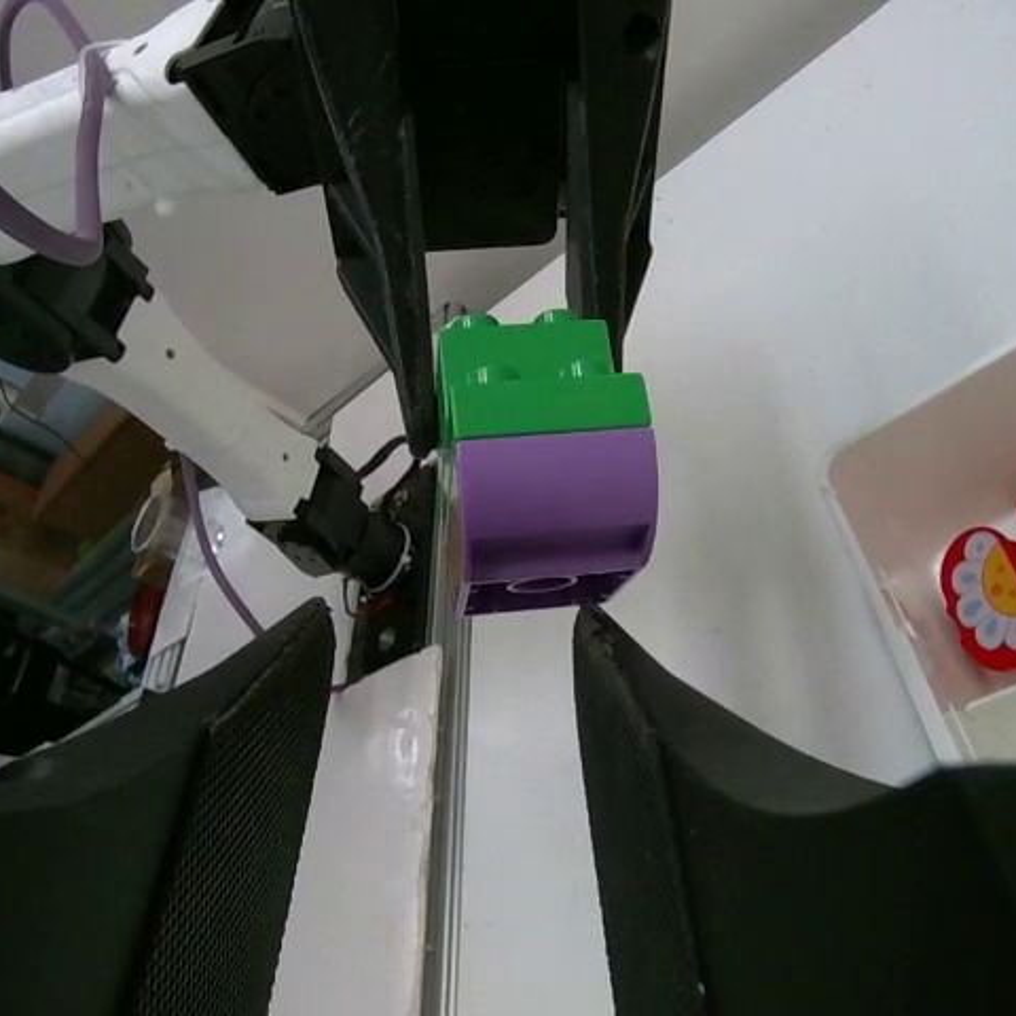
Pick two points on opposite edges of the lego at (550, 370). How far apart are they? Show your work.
Actual size ≈ 3.0 cm
Edges: (441, 381), (612, 365)
Size in pixels = √((612 - 441)² + (381 - 365)²) = 172 px
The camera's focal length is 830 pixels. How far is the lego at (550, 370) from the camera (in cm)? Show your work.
Distance from the camera = focal length · actual size / size in pixels = 830 · 3.0 / 172 = 14.5 cm
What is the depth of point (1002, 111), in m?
0.494
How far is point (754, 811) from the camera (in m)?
0.049
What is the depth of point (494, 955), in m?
0.484
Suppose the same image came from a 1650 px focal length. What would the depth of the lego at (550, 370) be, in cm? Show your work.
Distance from the camera = focal length · actual size / size in pixels = 1650 · 3.0 / 172 = 28.8 cm
